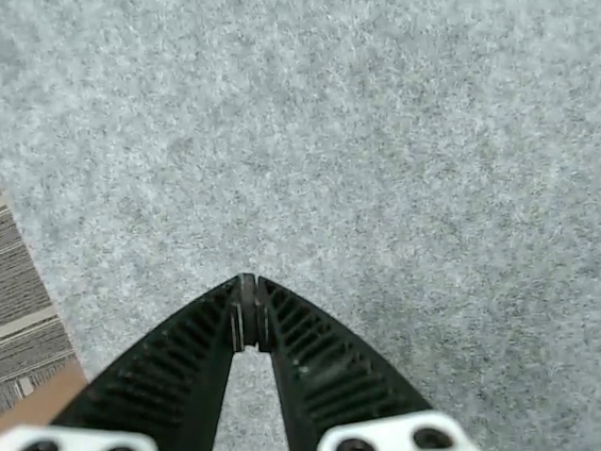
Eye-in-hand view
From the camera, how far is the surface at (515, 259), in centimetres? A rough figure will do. ~20 centimetres
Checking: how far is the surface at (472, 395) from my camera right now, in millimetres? ~202 millimetres
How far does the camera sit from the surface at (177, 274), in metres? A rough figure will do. ~0.20 metres
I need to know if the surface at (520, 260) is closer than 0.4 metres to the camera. Yes
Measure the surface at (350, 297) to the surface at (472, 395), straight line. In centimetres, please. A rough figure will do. ~6 centimetres
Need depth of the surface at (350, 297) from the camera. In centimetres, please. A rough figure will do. ~20 centimetres
